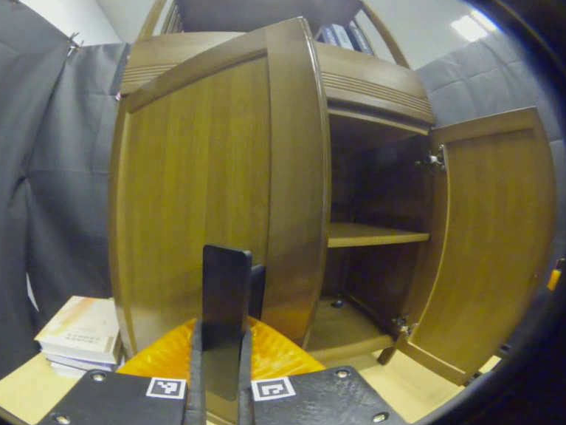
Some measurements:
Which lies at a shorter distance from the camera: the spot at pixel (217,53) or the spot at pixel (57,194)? spot at pixel (217,53)
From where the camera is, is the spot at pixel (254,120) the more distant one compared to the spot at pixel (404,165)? No.
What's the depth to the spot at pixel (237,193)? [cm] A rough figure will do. 17
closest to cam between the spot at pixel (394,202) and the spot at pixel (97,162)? spot at pixel (394,202)
